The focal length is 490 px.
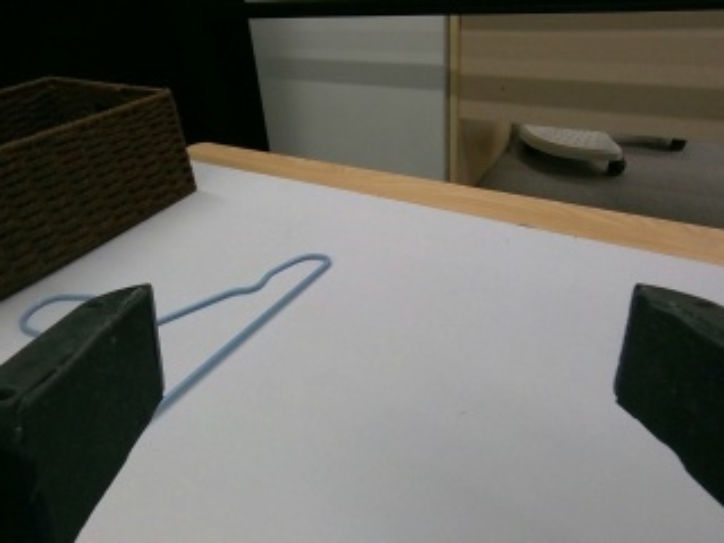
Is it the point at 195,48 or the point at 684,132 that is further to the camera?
the point at 195,48

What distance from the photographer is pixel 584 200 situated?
1.63m

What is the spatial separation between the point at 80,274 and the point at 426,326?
333mm

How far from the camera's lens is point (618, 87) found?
50.07 inches

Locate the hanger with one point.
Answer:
[250, 311]

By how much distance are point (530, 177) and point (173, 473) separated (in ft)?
5.73

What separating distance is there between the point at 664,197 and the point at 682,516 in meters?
1.62

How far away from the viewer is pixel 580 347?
0.33 metres

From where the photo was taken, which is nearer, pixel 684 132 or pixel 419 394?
pixel 419 394

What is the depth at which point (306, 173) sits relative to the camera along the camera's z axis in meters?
0.64

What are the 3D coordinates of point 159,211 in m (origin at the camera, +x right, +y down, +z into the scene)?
(-0.229, -0.068, 0.546)

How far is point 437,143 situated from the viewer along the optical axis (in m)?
1.56

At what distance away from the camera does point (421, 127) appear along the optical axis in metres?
1.55

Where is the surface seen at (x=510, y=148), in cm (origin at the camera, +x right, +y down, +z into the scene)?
(60.2, -50.2, 202.3)

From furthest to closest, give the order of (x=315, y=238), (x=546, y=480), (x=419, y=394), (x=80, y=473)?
(x=315, y=238), (x=419, y=394), (x=546, y=480), (x=80, y=473)

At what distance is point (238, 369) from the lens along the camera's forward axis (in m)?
0.34

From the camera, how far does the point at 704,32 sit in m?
1.13

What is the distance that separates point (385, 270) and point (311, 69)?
1.38 meters
